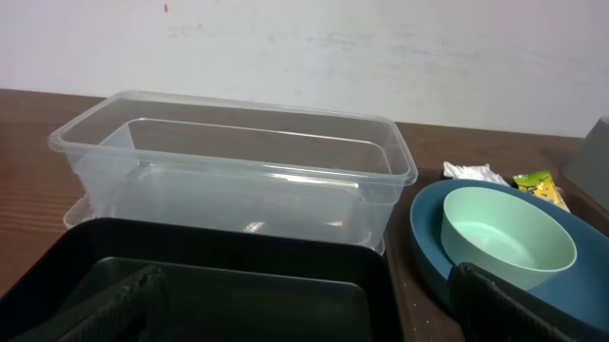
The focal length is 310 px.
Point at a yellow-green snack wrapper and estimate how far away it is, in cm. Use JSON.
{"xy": [536, 183], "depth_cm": 41.6}
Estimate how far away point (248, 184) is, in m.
0.268
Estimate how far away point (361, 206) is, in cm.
27.8
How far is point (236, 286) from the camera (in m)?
0.270
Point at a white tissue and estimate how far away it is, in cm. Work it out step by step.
Position in the image: (468, 170)
Edges: (444, 167), (498, 175)
Apparent size = √((498 − 444)² + (175 − 167)²) = 55 px
Real size ≈ 7.4 cm
Depth = focal length × real size ÷ apparent size = 310 × 7.4 ÷ 55 = 41.7 cm
